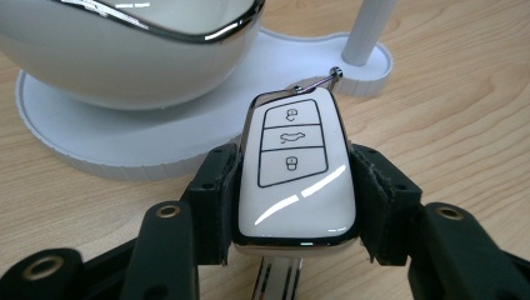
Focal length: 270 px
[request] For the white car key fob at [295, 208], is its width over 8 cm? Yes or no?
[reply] no
